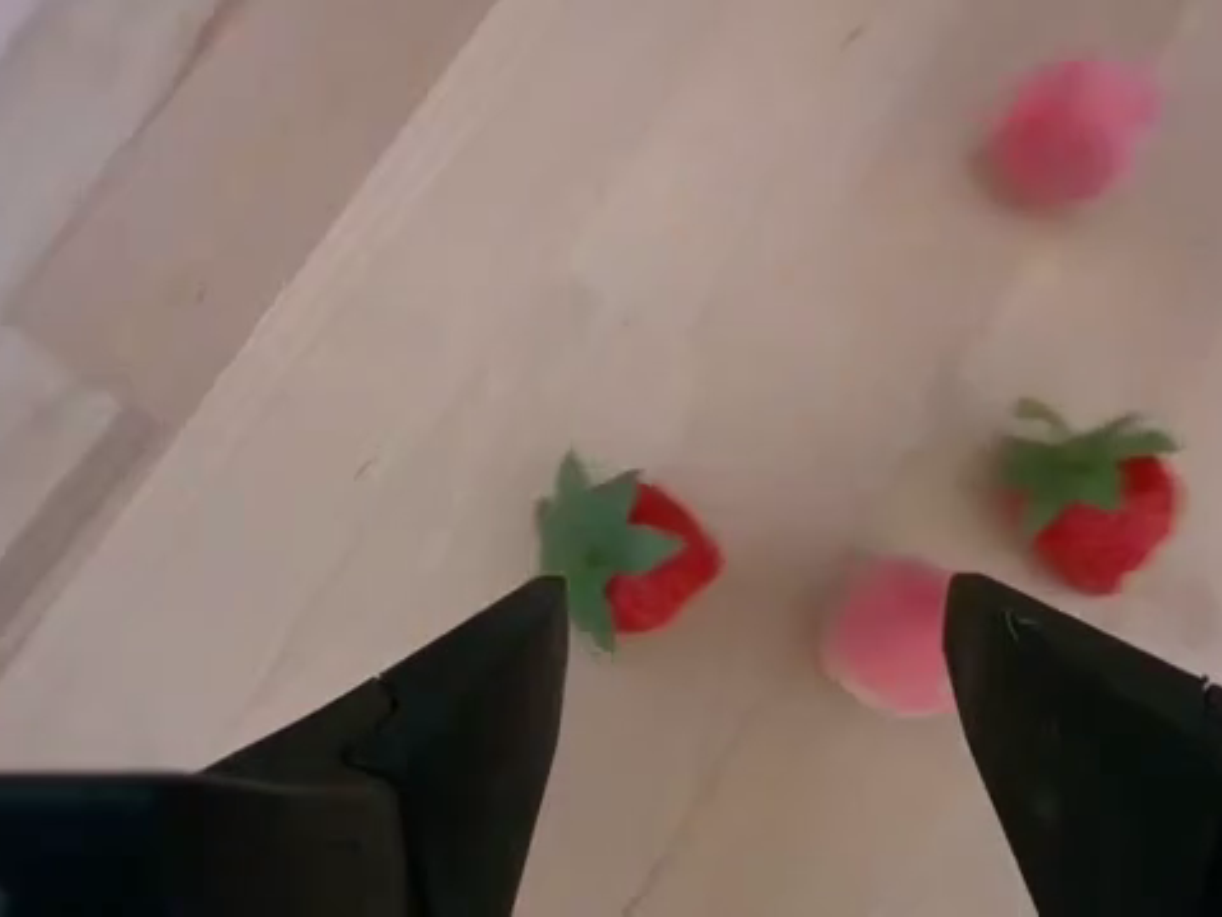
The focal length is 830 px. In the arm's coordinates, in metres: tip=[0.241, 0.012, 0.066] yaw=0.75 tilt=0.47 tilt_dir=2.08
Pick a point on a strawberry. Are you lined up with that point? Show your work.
Strawberry: pixel (632, 551)
Spot straight below the gripper: (676, 591)
Offset right in the picture ≈ -0.010 m
Offset up in the picture ≈ 0.009 m
Picture right, in the arm's axes = (cos(yaw), sin(yaw)) = (cos(0.75), sin(0.75)) = (0.732, 0.682)
Picture up, in the arm's axes = (-sin(yaw), cos(yaw)) = (-0.682, 0.732)
Move = offset right × picture right + offset up × picture up = -0.010 × (0.732, 0.682) + 0.009 × (-0.682, 0.732) = (-0.013, 0.000) m
Target = tip + move = (0.241, 0.012) + (-0.013, 0.000) = (0.228, 0.012) m
Length of the move = √((-0.013)² + 0.000²) = 0.013 m
Lined up (within 0.02 m)? 0.013 < 0.02, so yes
